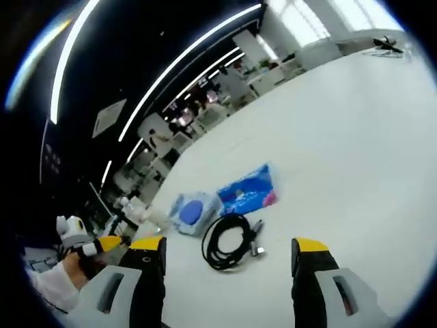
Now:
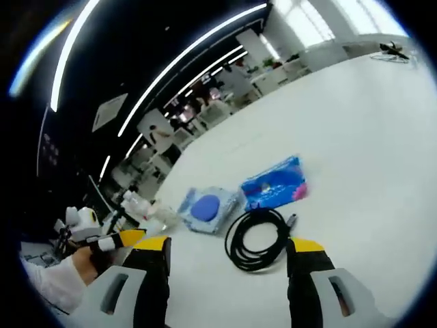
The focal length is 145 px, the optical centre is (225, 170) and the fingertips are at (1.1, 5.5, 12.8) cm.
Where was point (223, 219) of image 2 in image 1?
[203, 223]
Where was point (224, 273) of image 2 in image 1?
[201, 272]
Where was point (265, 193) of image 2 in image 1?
[239, 199]
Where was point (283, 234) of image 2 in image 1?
[247, 239]
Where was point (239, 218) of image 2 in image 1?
[214, 222]
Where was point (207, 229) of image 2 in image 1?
[191, 232]
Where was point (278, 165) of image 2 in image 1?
[251, 172]
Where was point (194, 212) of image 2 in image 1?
[182, 216]
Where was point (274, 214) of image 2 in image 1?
[242, 219]
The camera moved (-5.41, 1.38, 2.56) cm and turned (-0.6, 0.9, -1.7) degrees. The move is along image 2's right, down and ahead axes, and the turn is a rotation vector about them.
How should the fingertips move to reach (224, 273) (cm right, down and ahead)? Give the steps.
Match in image 1: (201, 272)
Lens distortion: too large to triangulate
Estimated depth ≈ 19.9 cm
Right of the camera ≈ -0.2 cm
Down from the camera ≈ 17.3 cm
From the fingertips = (right, down, depth) - fingertips = (-0.2, 17.3, 19.9) - (1.1, 5.5, 12.8) = (-1.3, 11.8, 7.1) cm
Would closing now pinch that exact spot? no
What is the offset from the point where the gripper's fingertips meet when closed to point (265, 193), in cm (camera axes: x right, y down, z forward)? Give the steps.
Match in image 1: (239, 199)
Lens distortion: small
With the camera's turn undone = (239, 199) rotated by (0.6, -0.9, 1.7) degrees = (236, 198)
Shift in x = 236 - 265 = -29 px
Pixels from centre = 236 - 225 = 11 px
Depth = (focal length · move right - pixels from centre · move ahead) / shift = (145 · (-5.41) - 11 · 2.56) / (-29) = (-784.45 - 28.16) / (-29) = -812.61 / (-29) = 28.0 cm
Right of the camera ≈ 7.9 cm
Down from the camera ≈ 4.4 cm
From the fingertips = (right, down, depth) - fingertips = (7.9, 4.4, 28.0) - (1.1, 5.5, 12.8) = (6.8, -1.1, 15.2) cm
Would closing now pinch that exact spot? no
